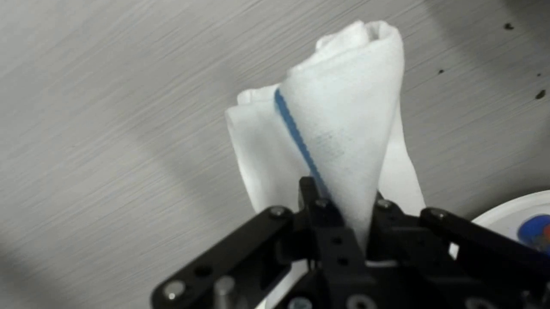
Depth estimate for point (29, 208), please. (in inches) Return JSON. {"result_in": 12.7}
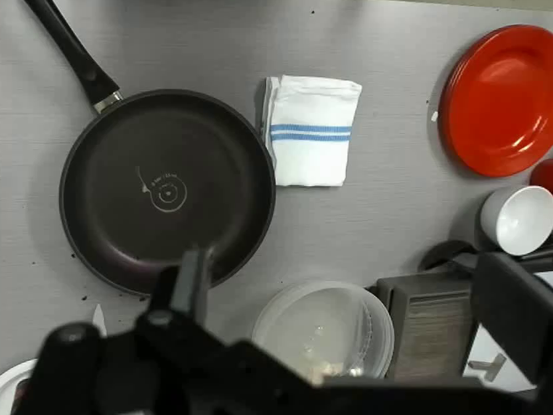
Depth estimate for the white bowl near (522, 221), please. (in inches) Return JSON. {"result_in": 35.3}
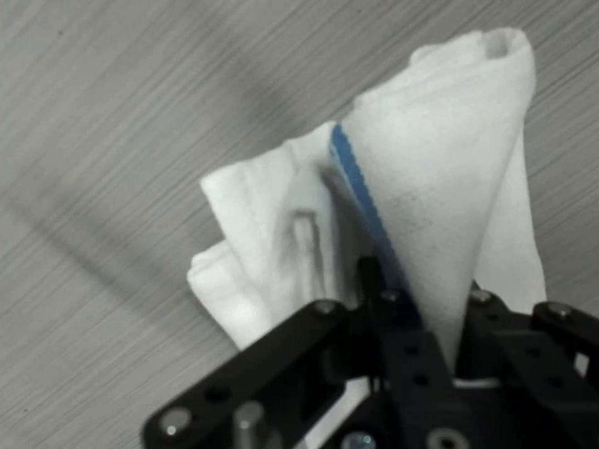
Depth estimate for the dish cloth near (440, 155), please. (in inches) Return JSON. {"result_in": 4.9}
